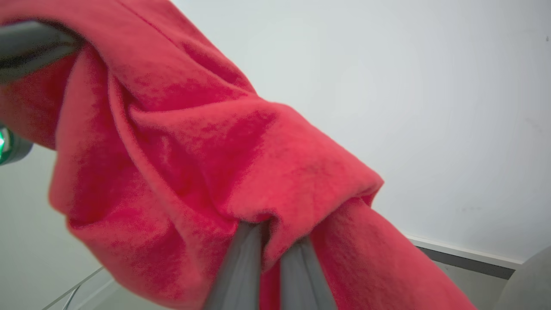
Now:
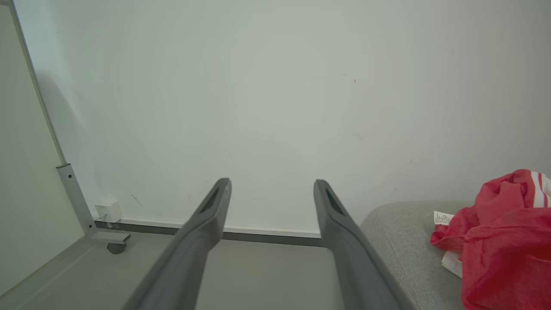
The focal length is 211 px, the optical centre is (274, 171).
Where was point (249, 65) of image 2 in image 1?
[383, 18]
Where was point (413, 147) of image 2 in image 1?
out of view
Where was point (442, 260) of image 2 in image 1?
out of view
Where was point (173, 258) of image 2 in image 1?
on the gripper
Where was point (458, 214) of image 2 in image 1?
out of view
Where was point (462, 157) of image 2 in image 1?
out of view
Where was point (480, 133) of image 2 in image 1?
out of view
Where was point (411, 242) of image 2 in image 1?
out of view
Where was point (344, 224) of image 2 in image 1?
on the gripper
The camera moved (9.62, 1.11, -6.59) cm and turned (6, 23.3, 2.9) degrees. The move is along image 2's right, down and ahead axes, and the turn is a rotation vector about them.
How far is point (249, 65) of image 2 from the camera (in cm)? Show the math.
Same point in image 1: (383, 18)
Lens distortion: too large to triangulate
Depth: about 63.0 cm
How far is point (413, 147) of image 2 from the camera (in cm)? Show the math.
Same point in image 1: out of view, so can't triangulate
Depth: about 63.2 cm
